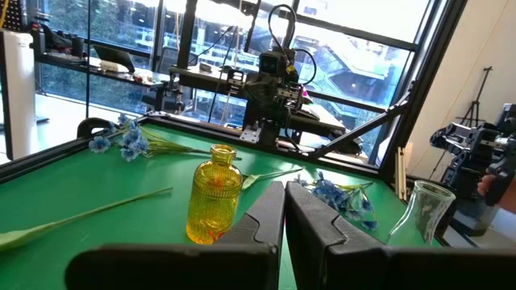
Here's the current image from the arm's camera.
* **TCP lateral offset to the yellow vase seen at x=214, y=193 (centimetres):** 7 left
* **the yellow vase seen at x=214, y=193 along-axis distance ahead of gripper (centimetres):** 20
